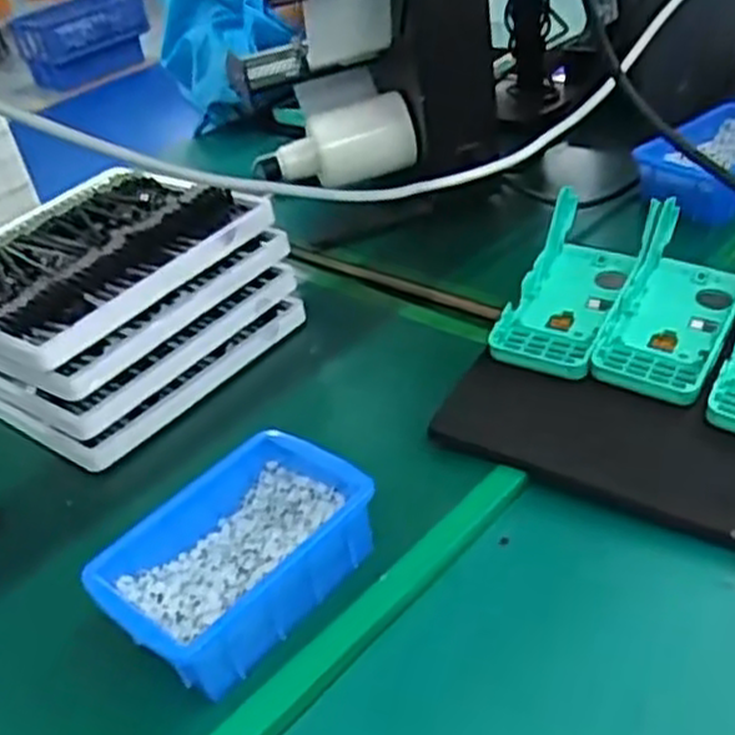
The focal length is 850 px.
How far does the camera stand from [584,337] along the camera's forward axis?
61.0 centimetres

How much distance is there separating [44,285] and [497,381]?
1.059 feet

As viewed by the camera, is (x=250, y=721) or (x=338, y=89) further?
(x=338, y=89)

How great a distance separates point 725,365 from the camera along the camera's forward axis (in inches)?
22.28

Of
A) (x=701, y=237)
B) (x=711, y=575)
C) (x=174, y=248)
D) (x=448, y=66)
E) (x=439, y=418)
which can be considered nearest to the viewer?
(x=711, y=575)

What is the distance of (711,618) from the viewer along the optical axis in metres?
0.47

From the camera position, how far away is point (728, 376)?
1.840ft

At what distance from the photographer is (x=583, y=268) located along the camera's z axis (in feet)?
2.21

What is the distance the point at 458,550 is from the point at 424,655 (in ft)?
0.25

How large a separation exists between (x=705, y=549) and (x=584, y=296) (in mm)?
220

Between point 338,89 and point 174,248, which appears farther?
point 338,89

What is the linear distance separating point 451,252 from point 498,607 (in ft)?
1.40

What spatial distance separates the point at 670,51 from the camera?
2.389ft

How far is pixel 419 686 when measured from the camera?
17.52 inches

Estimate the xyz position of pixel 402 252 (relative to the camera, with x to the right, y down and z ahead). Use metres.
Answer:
(0.034, -0.111, 0.831)

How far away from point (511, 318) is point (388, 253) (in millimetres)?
230

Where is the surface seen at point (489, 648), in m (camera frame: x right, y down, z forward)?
(0.068, 0.155, 0.467)

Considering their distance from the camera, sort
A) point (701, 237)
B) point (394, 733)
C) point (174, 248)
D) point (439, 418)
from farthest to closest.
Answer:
point (701, 237), point (174, 248), point (439, 418), point (394, 733)

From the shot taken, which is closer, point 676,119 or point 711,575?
point 711,575

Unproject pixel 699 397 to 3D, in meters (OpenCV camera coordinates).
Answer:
(0.216, 0.020, 0.550)

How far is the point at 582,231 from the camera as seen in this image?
81.6cm

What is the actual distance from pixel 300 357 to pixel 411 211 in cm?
20.3

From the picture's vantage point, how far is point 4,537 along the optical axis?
22.67 inches
